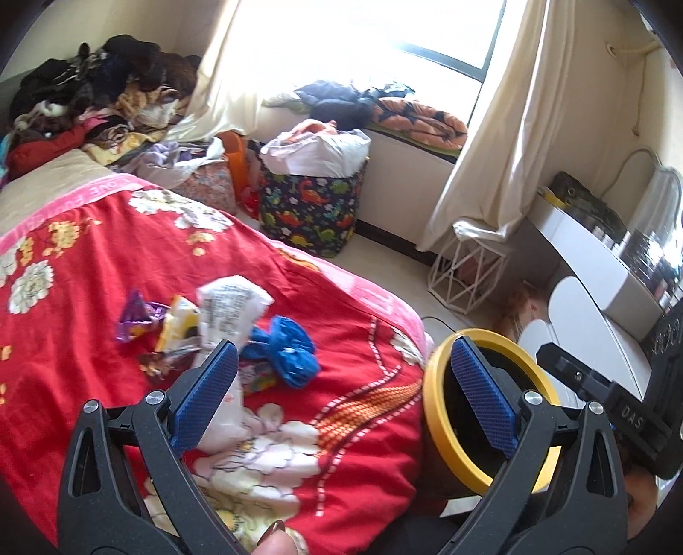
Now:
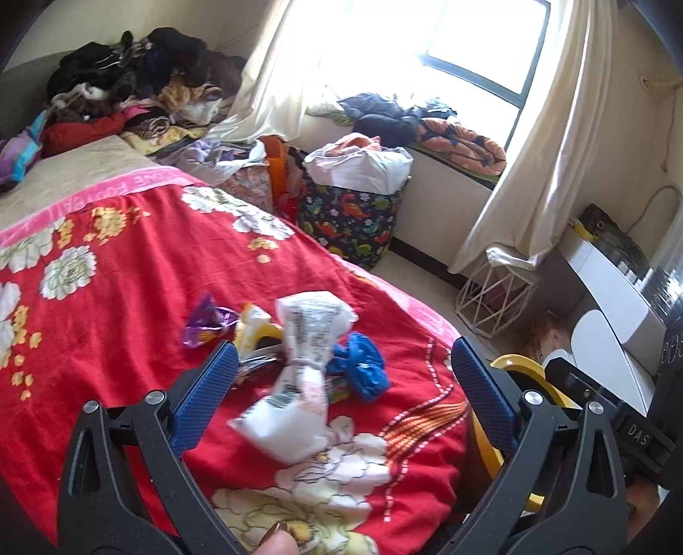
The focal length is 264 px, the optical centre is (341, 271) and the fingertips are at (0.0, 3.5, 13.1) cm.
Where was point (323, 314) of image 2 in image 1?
[233, 299]
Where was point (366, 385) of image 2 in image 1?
[289, 370]
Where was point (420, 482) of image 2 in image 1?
[358, 474]
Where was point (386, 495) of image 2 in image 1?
[318, 487]
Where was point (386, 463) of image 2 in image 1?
[317, 453]
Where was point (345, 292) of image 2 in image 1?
[279, 276]
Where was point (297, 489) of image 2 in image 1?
[215, 478]
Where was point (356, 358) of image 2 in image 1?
[278, 342]
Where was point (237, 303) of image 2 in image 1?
[170, 297]
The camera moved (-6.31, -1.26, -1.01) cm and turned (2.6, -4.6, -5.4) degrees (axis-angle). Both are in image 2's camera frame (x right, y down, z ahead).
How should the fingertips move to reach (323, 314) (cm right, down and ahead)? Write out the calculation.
In image 1: (233, 299)
Lens distortion: too large to triangulate
Depth by eye ≈ 23.0 cm
Right of the camera = (x − centre x) × depth / focal length = (323 − 341) × 23.0 / 264 = -1.6 cm
Down from the camera = (y − centre y) × depth / focal length = (314 − 271) × 23.0 / 264 = 3.7 cm
Offset = (right, down, depth) − fingertips = (-1.6, 3.7, 23.0) − (0.0, 3.5, 13.1) = (-1.6, 0.2, 9.9) cm
Between the fingers? no
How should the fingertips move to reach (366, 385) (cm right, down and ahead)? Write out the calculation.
In image 1: (289, 370)
Lens distortion: too large to triangulate
Depth by eye ≈ 23.8 cm
Right of the camera ≈ 2.5 cm
Down from the camera ≈ 11.0 cm
Offset = (right, down, depth) − fingertips = (2.5, 11.0, 23.8) − (0.0, 3.5, 13.1) = (2.5, 7.5, 10.7) cm
Between the fingers? no
